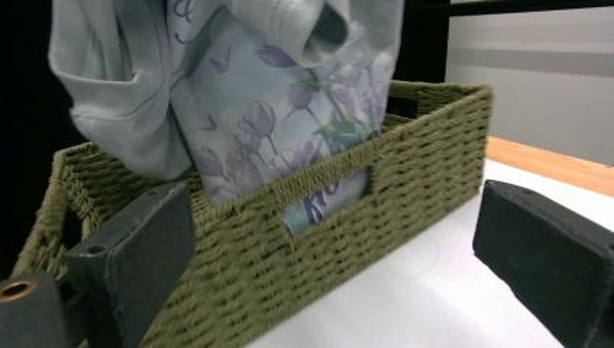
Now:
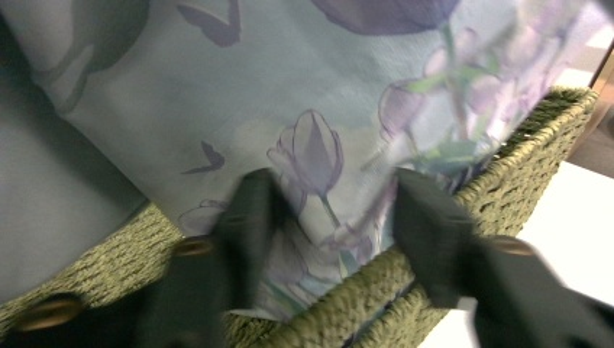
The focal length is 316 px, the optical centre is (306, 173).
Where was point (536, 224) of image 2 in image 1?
hidden
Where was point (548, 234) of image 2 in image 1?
hidden
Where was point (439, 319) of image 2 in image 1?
[398, 239]
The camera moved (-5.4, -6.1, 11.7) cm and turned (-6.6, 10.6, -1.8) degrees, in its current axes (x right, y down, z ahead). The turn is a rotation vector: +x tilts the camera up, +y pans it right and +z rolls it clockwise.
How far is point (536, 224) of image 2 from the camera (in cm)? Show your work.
Same point in image 1: hidden, so can't triangulate
Estimated depth ~ 25.9 cm
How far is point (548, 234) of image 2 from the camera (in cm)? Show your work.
Same point in image 1: hidden, so can't triangulate
Estimated depth ~ 25.0 cm
